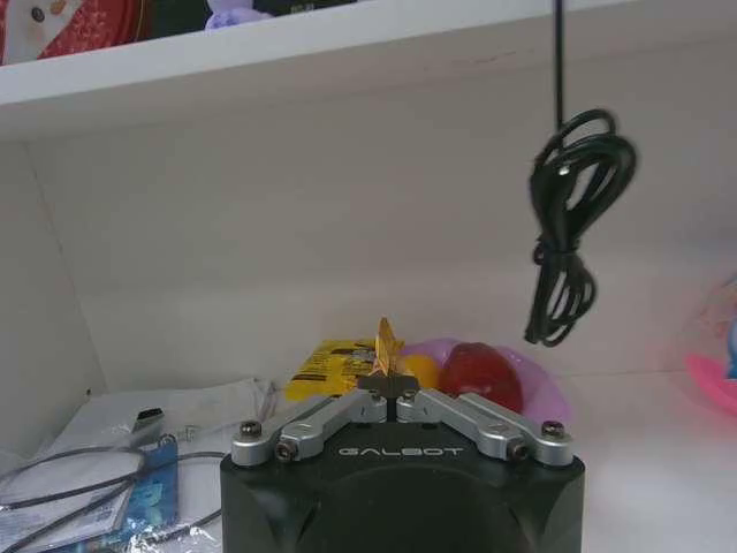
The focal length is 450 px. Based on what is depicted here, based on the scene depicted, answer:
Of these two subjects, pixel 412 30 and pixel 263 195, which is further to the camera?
pixel 263 195

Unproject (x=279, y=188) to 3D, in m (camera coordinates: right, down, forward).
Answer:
(-0.089, -0.097, 0.476)

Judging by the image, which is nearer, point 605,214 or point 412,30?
point 412,30

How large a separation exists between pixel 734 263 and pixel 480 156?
0.900ft

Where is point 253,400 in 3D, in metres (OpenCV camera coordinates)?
(-0.122, 0.134, 0.501)

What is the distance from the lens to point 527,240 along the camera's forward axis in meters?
0.463

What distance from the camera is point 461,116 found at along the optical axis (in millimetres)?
432

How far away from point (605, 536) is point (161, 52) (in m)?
0.406

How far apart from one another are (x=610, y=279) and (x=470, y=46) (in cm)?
31.7

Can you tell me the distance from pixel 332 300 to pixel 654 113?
365mm

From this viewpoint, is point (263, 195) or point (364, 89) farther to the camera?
point (263, 195)

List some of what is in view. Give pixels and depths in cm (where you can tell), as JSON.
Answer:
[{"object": "black cord", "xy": [569, 229]}, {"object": "purple bowl", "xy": [524, 380], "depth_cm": 42.7}, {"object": "thin tan packet", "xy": [386, 343]}]

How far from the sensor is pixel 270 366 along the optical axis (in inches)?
21.56

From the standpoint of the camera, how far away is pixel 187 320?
21.35 inches

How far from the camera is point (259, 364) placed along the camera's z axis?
1.800 ft

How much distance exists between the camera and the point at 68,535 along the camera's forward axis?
1.082 feet

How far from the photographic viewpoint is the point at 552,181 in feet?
0.583

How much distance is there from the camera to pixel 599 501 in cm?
33.9
